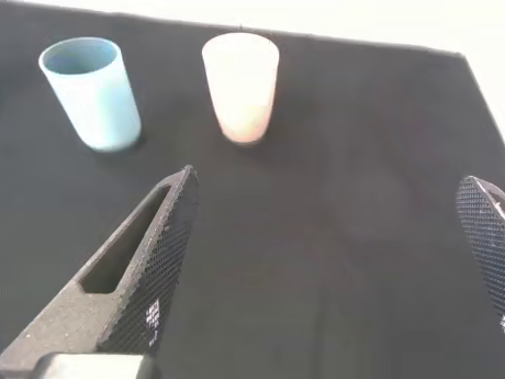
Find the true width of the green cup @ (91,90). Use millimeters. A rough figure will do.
Approx. 69 mm.
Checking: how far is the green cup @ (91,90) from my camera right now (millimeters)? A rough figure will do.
Approx. 341 mm.
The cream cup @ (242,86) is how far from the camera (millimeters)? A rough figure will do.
Approx. 362 mm.
